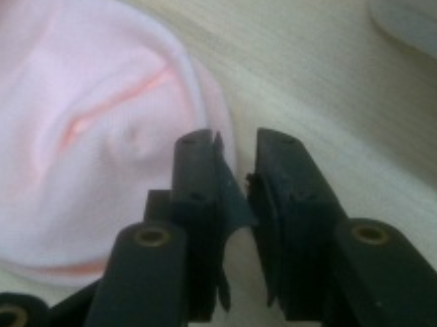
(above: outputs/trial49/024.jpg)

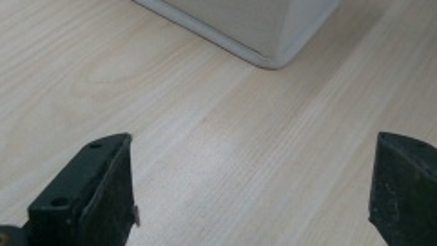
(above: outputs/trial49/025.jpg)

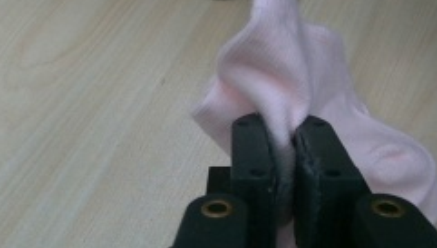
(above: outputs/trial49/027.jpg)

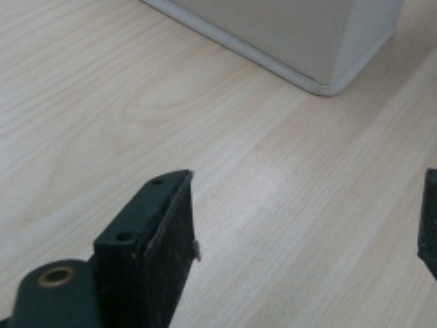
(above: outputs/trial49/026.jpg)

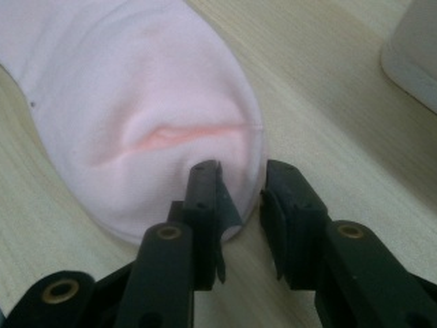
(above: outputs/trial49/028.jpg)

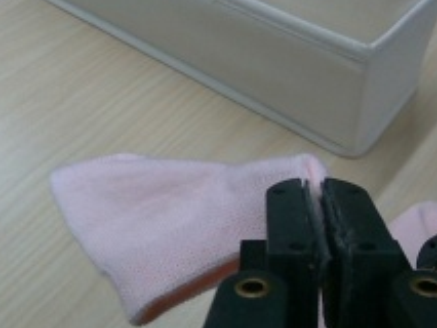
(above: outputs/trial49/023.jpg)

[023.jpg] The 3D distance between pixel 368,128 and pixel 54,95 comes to 270 millimetres.
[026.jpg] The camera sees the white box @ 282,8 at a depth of 214 millimetres.
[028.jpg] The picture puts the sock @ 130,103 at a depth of 107 millimetres.
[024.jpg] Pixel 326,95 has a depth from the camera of 119 millimetres.
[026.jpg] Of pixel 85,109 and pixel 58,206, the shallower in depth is pixel 58,206.
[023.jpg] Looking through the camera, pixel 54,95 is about 411 millimetres away.
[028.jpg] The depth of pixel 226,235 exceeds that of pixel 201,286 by 36 millimetres.
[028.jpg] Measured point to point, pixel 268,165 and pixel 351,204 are 39 millimetres apart.
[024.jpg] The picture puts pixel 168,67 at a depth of 106 millimetres.
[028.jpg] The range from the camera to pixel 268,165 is 94 millimetres.
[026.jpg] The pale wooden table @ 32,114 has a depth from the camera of 234 millimetres.
